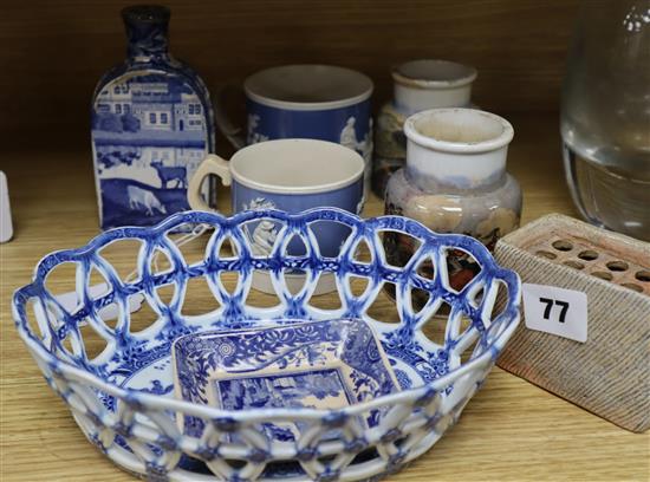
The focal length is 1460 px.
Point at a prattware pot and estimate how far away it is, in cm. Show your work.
Location: (455, 184)
Edge pixels: (450, 284), (467, 109)
Apparent size = √((467 − 450)² + (284 − 109)²) = 176 px
Real size ≈ 9.1 cm
Depth = focal length × real size / apparent size = 1460 × 9.1 / 176 = 75.5 cm
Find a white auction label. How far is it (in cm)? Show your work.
Location: (556, 311)
Edge pixels: (524, 295), (586, 325)
Apparent size = √((586 − 524)² + (325 − 295)²) = 69 px
Real size ≈ 3.3 cm
Depth = focal length × real size / apparent size = 1460 × 3.3 / 69 = 69.8 cm
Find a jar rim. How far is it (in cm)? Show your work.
Location: (459, 130)
Edge pixels: (404, 126), (513, 132)
Apparent size = √((513 − 404)² + (132 − 126)²) = 109 px
Real size ≈ 5.8 cm
Depth = focal length × real size / apparent size = 1460 × 5.8 / 109 = 77.7 cm
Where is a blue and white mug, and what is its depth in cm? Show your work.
Location: (287, 193)
Edge pixels: (192, 178), (362, 203)
Apparent size = √((362 − 192)² + (203 − 178)²) = 172 px
Real size ≈ 9.6 cm
Depth = focal length × real size / apparent size = 1460 × 9.6 / 172 = 81.5 cm
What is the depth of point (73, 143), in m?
0.972
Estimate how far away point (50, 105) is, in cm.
98.5
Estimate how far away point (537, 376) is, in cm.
72.8
